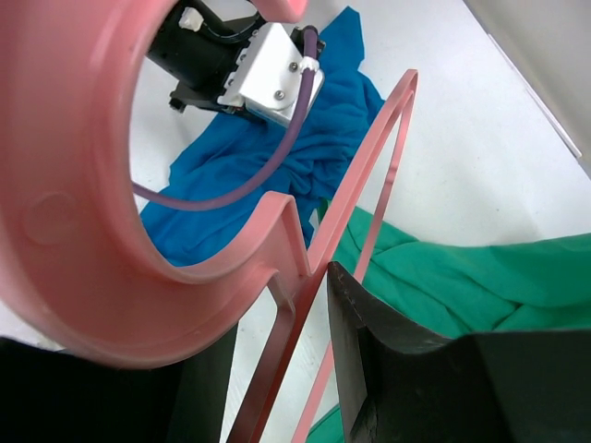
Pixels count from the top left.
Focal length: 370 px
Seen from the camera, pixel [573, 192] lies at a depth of 50.4 cm.
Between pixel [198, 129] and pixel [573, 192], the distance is 51.8 cm.
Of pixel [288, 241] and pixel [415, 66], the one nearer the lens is pixel [288, 241].
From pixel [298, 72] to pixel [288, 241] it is 14.8 cm.
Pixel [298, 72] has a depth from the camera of 22.9 cm.
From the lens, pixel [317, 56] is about 23.0 cm away.
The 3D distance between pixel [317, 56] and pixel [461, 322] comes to 33.3 cm.
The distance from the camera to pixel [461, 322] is 41.2 cm.
